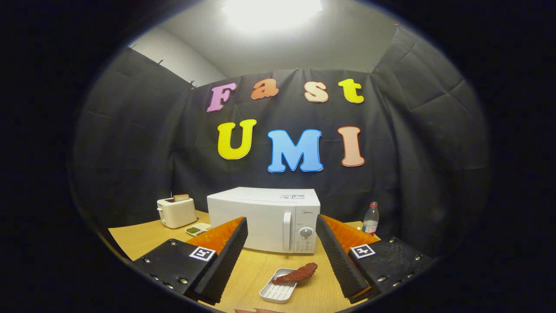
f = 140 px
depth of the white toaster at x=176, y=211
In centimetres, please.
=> Approx. 51.7 centimetres
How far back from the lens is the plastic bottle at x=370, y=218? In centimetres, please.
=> Approx. 38.5 centimetres
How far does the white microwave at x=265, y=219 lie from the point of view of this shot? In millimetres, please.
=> Approx. 404 millimetres
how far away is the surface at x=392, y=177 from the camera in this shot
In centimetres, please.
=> Approx. 72.0 centimetres
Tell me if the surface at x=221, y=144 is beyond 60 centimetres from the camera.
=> Yes
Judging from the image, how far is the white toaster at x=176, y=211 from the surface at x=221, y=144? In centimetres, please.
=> Approx. 60.2 centimetres
